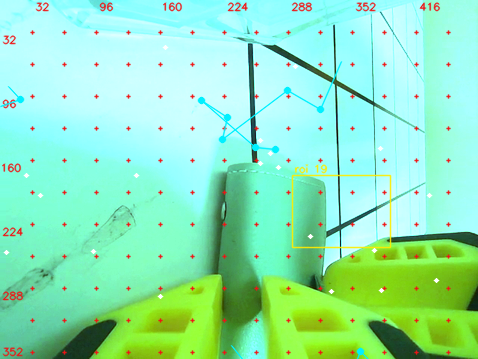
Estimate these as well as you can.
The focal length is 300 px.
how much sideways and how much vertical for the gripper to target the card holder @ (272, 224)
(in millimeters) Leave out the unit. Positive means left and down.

-11, -13

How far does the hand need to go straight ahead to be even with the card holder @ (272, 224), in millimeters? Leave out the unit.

16

